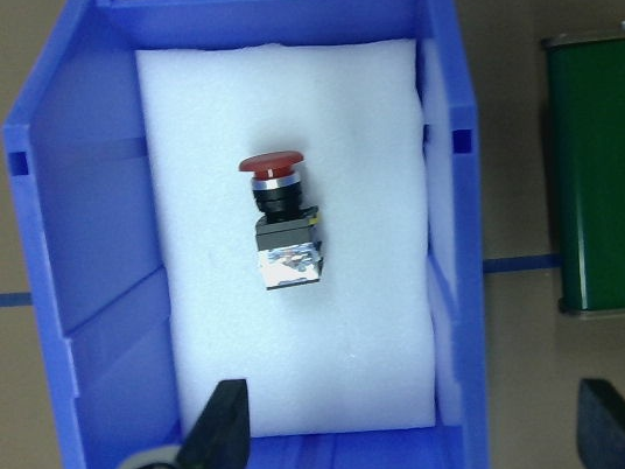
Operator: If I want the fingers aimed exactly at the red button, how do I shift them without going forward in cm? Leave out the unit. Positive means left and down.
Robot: (7.2, -5.8)
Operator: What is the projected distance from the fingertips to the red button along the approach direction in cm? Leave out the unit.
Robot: 14.9
